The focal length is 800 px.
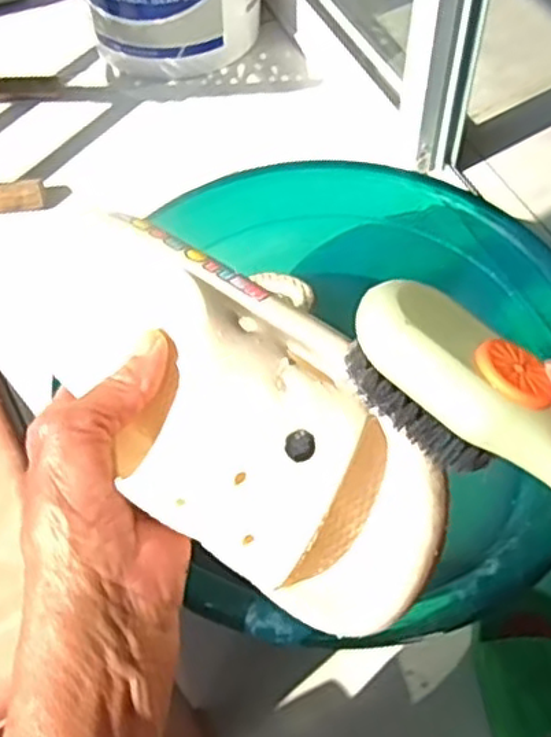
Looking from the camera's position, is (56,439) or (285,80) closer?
(56,439)

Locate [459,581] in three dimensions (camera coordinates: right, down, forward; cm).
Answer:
(12.1, 13.8, 54.4)

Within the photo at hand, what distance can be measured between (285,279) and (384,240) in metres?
0.11

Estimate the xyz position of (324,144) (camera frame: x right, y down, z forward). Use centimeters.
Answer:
(6.4, -29.2, 101.7)

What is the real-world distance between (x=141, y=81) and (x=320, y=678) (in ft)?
2.79

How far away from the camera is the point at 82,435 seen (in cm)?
28.9

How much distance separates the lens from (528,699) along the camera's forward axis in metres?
0.62

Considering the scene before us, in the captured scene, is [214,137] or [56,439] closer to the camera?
[56,439]

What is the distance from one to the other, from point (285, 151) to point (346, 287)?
0.872ft

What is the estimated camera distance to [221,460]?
0.891ft

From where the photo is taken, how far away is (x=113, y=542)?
27.8 cm

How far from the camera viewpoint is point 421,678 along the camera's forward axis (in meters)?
0.69

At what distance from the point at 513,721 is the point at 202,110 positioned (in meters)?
0.84

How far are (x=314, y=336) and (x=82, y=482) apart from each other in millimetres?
98

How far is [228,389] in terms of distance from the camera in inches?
10.72

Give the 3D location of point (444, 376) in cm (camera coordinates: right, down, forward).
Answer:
(5.3, 0.2, 25.2)

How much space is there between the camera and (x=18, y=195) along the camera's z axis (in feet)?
3.25

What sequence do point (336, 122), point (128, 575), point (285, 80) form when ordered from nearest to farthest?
point (128, 575) < point (336, 122) < point (285, 80)

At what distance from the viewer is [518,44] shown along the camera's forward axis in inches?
45.85

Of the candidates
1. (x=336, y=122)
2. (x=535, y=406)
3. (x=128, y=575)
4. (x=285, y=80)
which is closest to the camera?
(x=535, y=406)

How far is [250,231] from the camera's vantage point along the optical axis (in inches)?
32.30

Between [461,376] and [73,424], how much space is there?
13.7 cm

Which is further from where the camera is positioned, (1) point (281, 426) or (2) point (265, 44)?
(2) point (265, 44)
